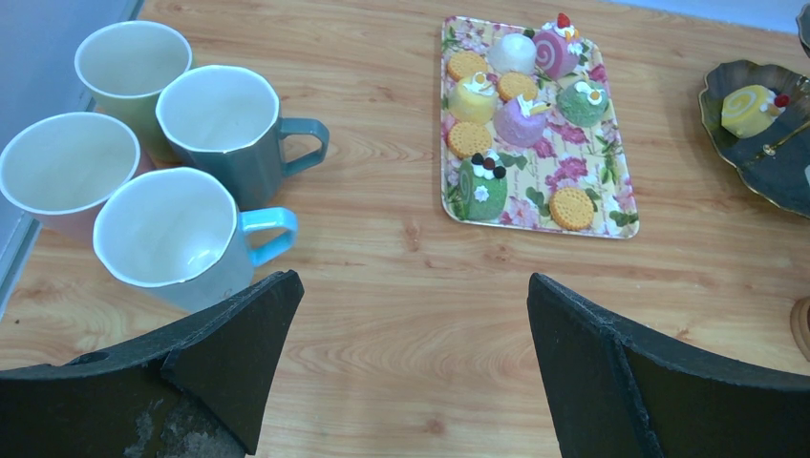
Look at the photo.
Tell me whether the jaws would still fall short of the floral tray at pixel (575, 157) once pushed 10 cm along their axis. Yes.
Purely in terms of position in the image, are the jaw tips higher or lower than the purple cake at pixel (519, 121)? In the image, the jaw tips appear lower than the purple cake at pixel (519, 121).
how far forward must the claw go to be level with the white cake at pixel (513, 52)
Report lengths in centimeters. Still 39.8 cm.
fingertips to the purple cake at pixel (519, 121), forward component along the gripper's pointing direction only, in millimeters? 293 mm.
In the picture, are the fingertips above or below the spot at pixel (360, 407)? The fingertips appear above the spot at pixel (360, 407) in the picture.
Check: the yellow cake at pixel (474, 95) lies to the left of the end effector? No.
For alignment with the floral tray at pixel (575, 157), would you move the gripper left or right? Confirmed: right.
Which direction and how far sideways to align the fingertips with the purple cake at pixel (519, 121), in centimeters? 11.5 cm right, approximately.
